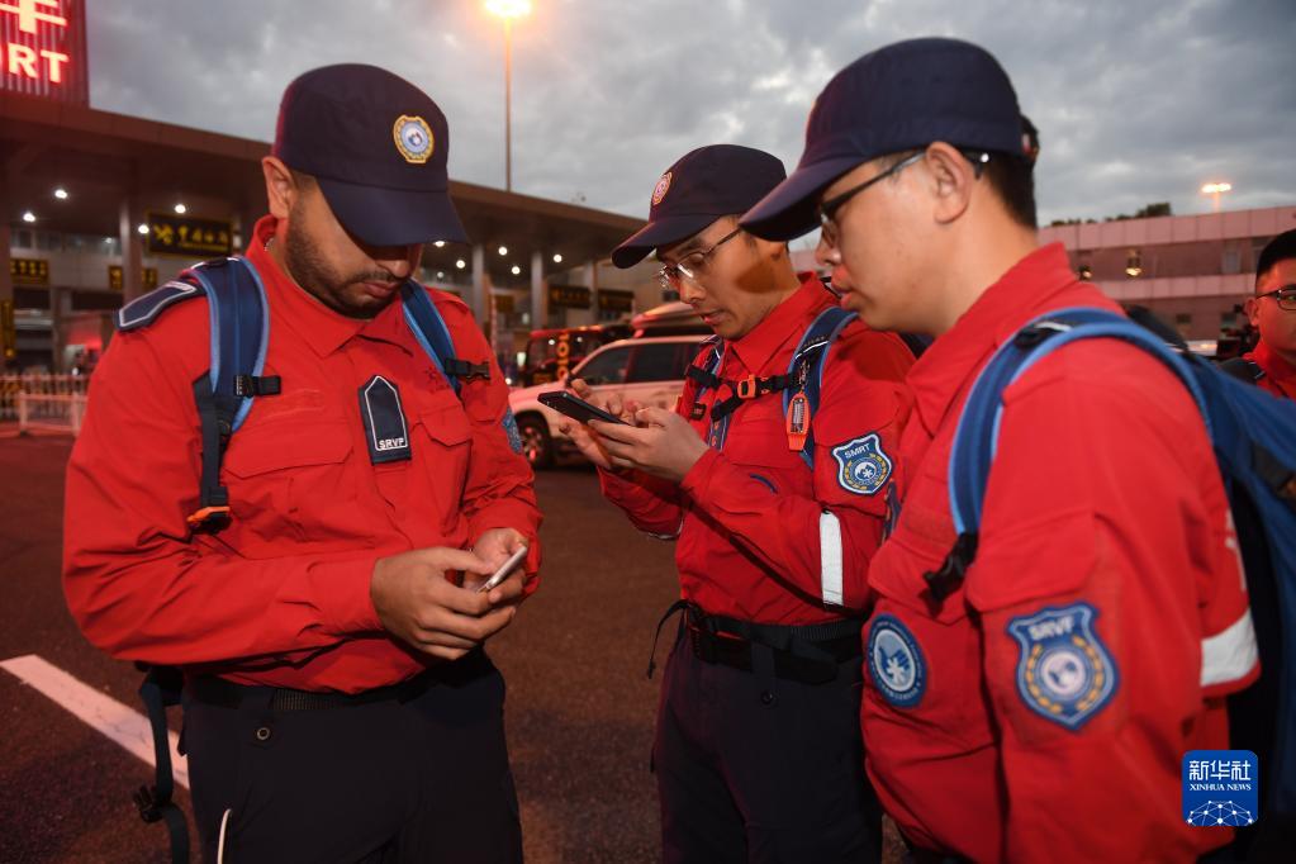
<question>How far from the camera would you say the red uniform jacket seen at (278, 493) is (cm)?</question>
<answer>112.8 centimetres</answer>
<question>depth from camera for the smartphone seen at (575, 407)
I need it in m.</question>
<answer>1.367 metres</answer>
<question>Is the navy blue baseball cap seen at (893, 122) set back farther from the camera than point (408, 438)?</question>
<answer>nope</answer>
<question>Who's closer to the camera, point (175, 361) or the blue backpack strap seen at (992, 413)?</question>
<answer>the blue backpack strap seen at (992, 413)</answer>
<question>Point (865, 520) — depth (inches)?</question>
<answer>48.7 inches</answer>
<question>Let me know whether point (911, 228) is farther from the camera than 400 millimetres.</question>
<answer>yep</answer>
